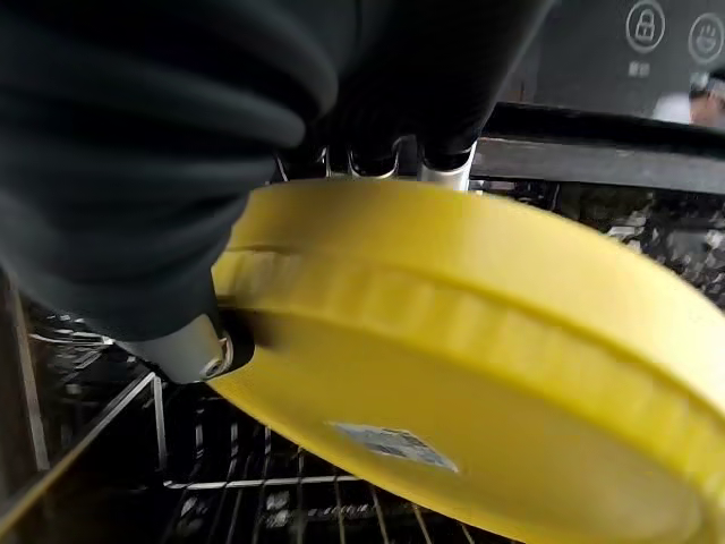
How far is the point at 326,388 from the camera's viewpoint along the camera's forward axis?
129 mm

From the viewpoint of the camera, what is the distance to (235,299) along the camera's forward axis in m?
0.098

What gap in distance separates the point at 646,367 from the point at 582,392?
0.049ft

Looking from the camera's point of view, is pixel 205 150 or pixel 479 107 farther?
pixel 479 107

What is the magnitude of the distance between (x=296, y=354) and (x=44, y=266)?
0.068 m

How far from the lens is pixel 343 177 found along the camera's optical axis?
10.4 centimetres

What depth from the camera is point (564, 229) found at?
84 mm

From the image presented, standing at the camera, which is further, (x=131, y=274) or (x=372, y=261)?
(x=372, y=261)

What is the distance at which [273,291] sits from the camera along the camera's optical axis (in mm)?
94

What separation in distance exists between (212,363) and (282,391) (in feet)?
0.177

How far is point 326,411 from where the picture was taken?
6.01 inches

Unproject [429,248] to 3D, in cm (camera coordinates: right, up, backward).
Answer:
(1.9, 0.9, -8.0)

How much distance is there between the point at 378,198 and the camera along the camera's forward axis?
91 millimetres

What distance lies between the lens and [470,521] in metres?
0.209

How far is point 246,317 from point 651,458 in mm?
102

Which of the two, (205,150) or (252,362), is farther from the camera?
(252,362)

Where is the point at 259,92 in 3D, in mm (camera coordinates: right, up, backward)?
(-13, 29, -52)

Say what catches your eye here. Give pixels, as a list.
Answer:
- round yellow plastic plate (477, 341)
